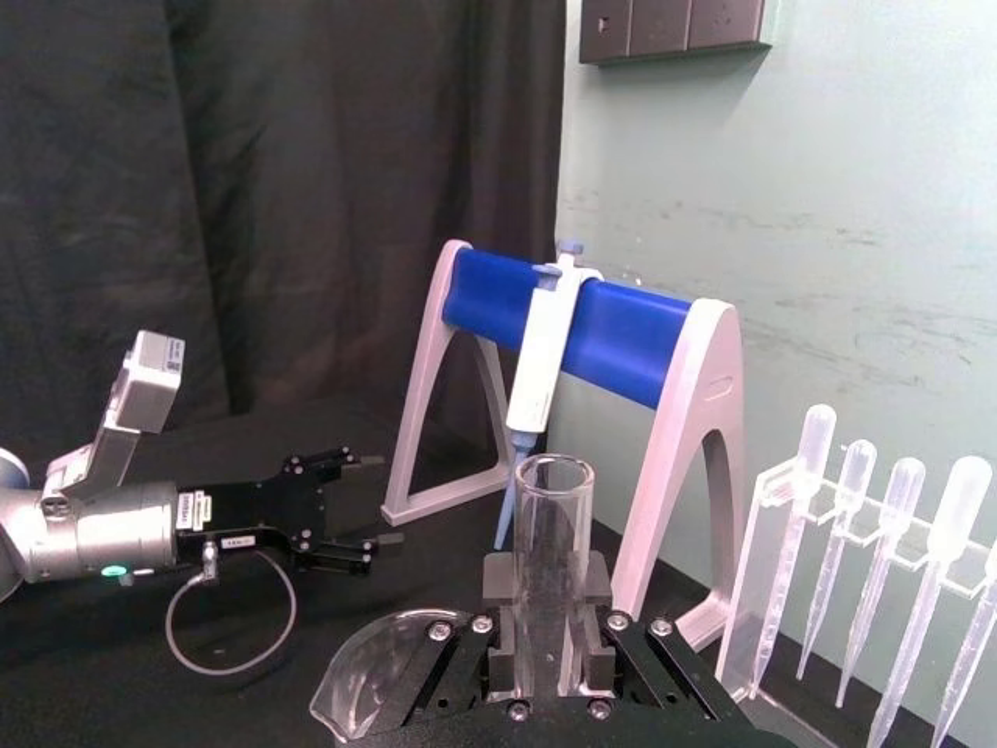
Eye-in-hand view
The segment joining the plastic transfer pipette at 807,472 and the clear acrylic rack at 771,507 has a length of 1.1 inches.
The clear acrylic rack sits 13.7 inches from the camera.
